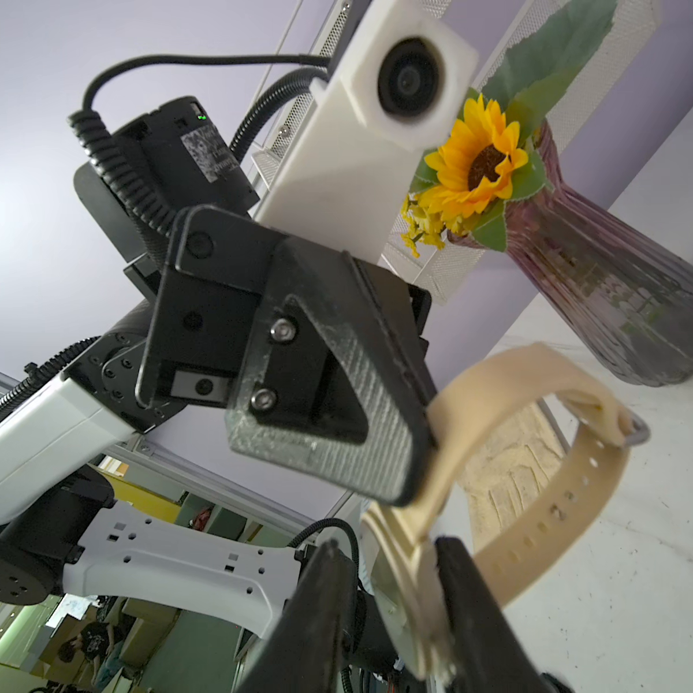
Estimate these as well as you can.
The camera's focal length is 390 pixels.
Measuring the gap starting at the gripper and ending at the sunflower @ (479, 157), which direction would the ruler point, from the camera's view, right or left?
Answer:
right
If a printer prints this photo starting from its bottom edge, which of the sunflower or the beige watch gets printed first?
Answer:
the beige watch
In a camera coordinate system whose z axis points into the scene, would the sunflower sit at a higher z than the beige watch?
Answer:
yes
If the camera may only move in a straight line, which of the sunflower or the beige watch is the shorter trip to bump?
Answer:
the beige watch
